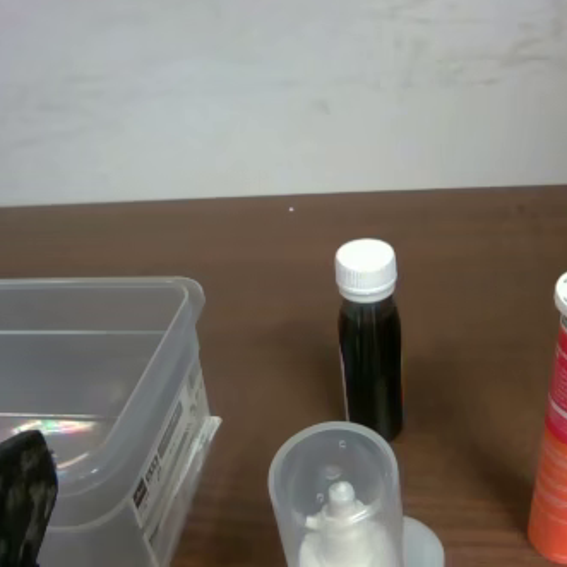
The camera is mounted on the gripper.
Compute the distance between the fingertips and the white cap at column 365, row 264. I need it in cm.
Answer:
17.7
